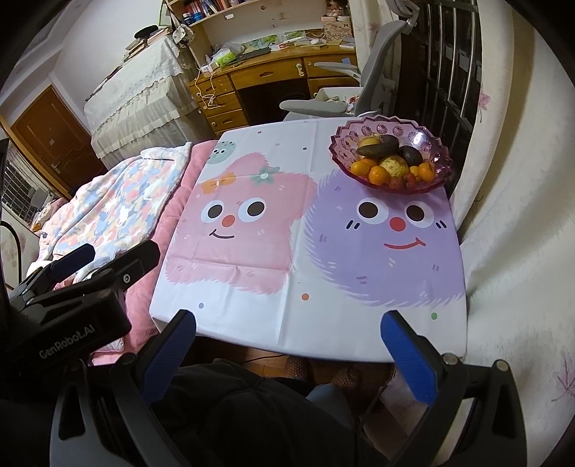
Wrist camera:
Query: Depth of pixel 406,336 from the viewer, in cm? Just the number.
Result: 8.4
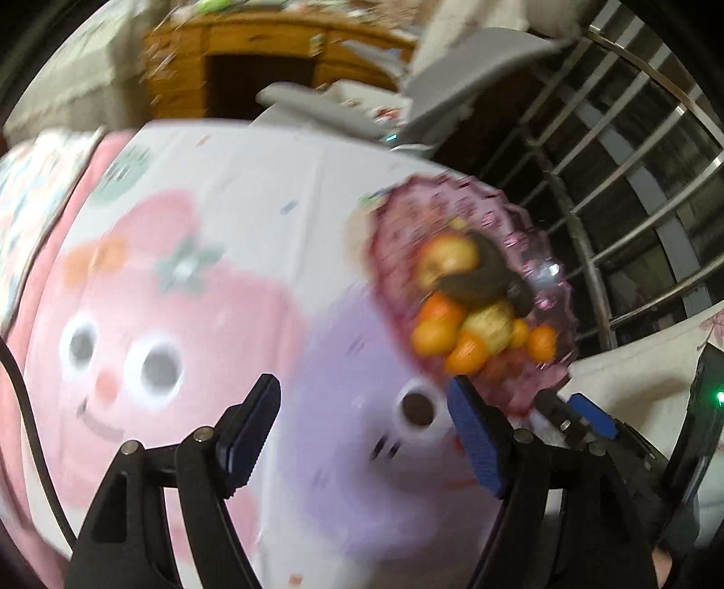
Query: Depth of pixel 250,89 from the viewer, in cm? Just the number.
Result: 107.8
